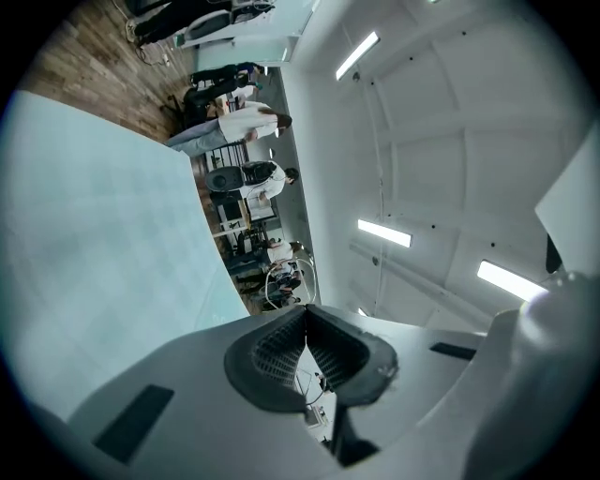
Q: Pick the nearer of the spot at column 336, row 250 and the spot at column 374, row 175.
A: The spot at column 374, row 175.
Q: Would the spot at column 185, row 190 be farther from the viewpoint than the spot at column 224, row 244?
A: No.
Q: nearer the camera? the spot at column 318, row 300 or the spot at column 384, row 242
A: The spot at column 384, row 242.
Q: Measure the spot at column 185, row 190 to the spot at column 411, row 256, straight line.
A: 3.5 m.
